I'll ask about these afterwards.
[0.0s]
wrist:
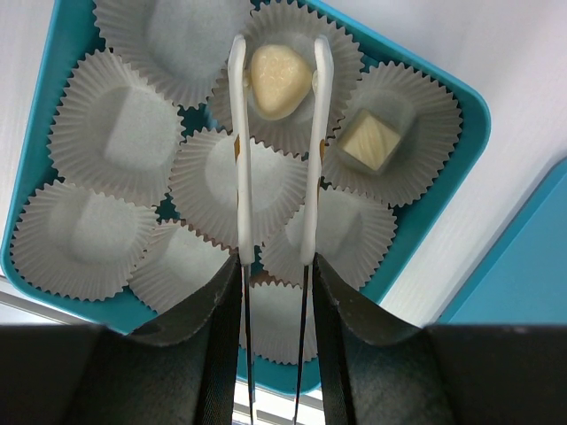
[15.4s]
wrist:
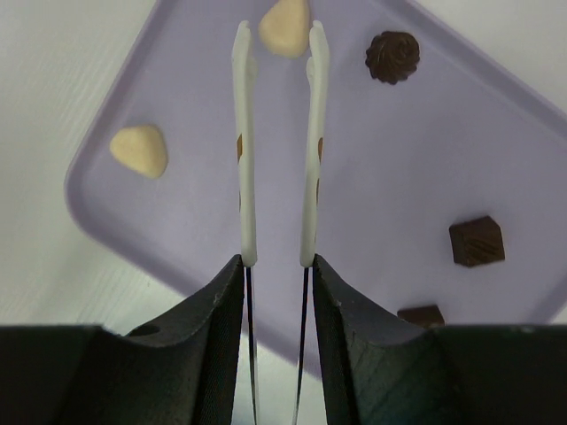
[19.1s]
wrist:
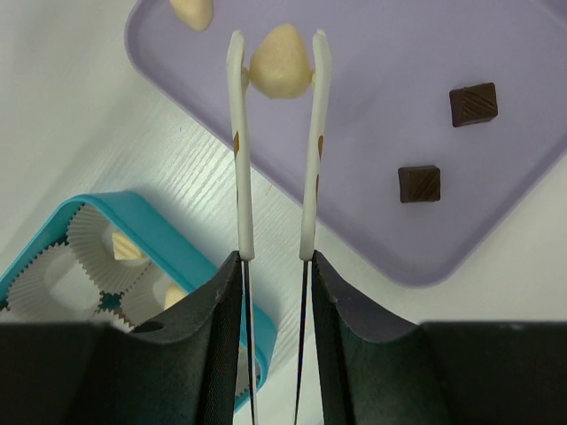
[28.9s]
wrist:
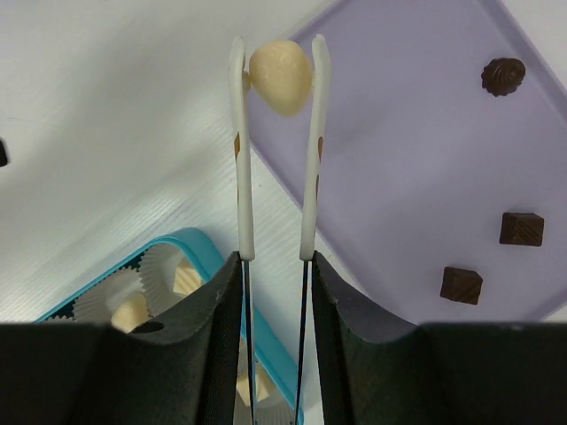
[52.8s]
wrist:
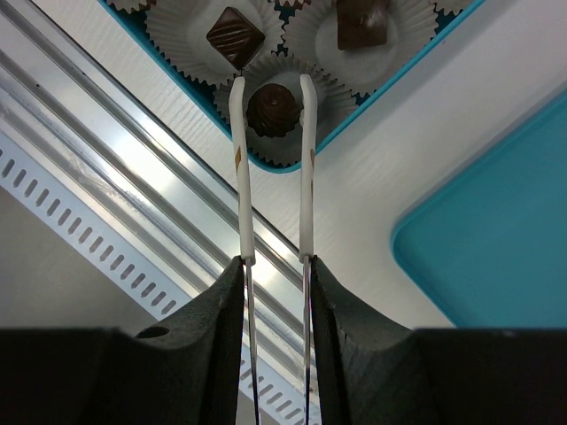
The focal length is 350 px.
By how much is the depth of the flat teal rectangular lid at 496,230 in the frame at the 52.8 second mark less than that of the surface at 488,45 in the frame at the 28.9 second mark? 44 mm
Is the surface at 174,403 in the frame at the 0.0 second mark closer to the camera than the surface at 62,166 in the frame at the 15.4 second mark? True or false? True
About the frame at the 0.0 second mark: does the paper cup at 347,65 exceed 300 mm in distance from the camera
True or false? False
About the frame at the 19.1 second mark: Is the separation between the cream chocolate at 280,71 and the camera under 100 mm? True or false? False
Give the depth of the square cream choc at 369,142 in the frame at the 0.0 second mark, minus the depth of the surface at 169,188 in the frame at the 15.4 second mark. -36 mm
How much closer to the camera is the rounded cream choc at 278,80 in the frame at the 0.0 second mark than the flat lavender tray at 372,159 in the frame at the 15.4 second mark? 65 mm
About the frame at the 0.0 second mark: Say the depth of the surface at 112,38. 159 mm
